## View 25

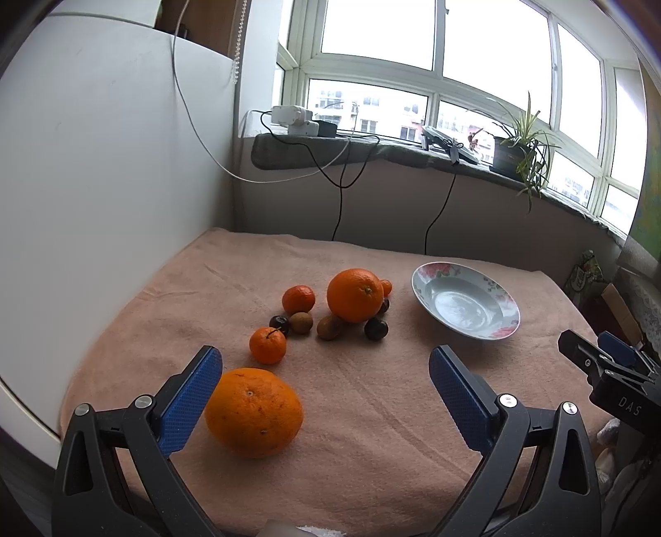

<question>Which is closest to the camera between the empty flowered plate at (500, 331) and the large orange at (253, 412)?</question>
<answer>The large orange.</answer>
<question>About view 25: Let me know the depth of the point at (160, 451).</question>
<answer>Approx. 4.4 centimetres.</answer>
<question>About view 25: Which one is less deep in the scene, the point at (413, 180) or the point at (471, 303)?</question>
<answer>The point at (471, 303).</answer>
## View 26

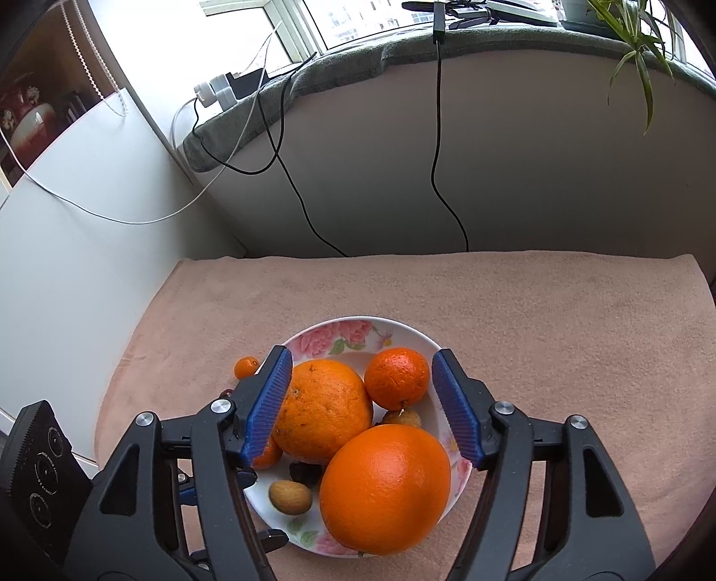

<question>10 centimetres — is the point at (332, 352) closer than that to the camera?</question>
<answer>No.</answer>
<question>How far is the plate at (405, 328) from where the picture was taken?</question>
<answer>Approx. 18.7 centimetres.</answer>
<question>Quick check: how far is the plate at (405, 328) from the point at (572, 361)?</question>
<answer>Approx. 13.1 centimetres.</answer>
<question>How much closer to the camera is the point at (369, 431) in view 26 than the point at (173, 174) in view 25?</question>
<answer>20.3 centimetres.</answer>
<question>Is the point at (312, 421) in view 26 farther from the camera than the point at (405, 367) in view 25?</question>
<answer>No.</answer>
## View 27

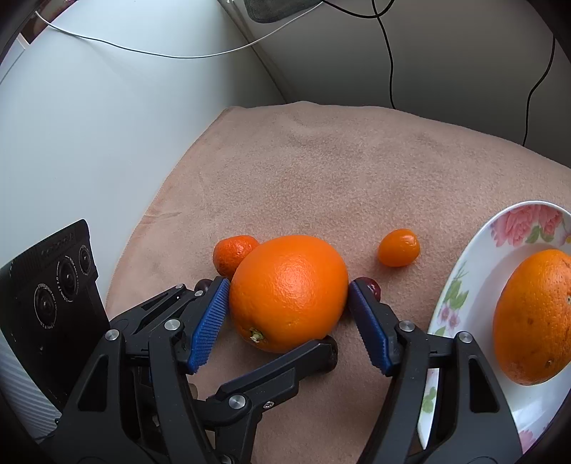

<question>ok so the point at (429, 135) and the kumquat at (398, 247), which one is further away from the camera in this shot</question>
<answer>The point at (429, 135).</answer>
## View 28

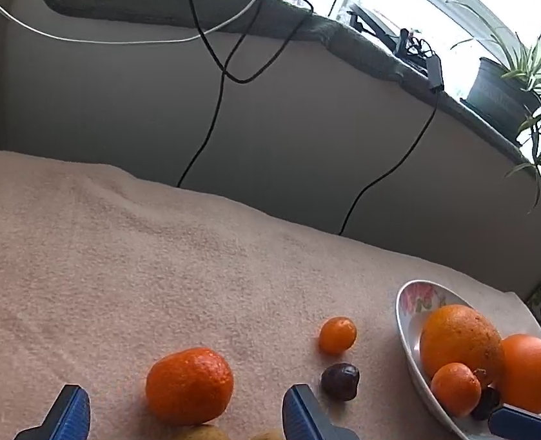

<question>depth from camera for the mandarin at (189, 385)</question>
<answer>Approx. 15.4 centimetres.</answer>
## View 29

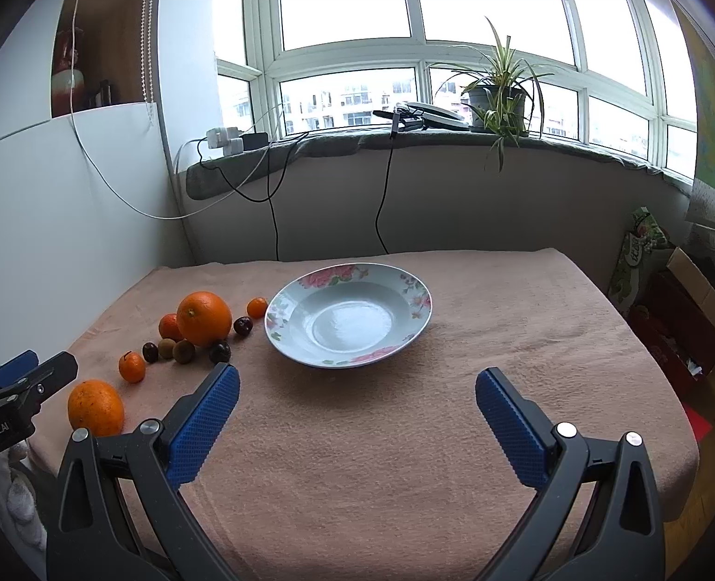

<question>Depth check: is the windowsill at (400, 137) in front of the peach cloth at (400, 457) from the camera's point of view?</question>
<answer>No.</answer>
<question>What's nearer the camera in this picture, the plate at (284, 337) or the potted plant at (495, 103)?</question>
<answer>The plate.</answer>
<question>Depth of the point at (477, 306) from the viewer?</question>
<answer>Approx. 32.1 centimetres.</answer>
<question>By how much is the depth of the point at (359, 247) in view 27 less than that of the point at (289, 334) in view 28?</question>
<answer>10.3 centimetres.</answer>
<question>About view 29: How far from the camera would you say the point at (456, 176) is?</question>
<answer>Approx. 50.5 centimetres.</answer>
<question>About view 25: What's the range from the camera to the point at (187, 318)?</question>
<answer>Approx. 27.4 centimetres.</answer>
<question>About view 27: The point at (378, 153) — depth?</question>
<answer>Approx. 17.5 centimetres.</answer>
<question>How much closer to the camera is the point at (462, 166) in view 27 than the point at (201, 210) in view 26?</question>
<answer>38.5 centimetres.</answer>
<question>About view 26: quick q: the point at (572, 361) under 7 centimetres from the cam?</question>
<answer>No.</answer>
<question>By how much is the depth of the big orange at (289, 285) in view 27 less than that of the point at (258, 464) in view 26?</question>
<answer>5.5 centimetres.</answer>
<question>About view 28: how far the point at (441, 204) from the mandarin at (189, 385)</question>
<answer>Approx. 55.3 centimetres.</answer>
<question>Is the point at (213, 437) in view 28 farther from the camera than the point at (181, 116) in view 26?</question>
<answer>No.</answer>
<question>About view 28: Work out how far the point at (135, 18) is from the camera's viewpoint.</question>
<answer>Approx. 36.5 centimetres.</answer>
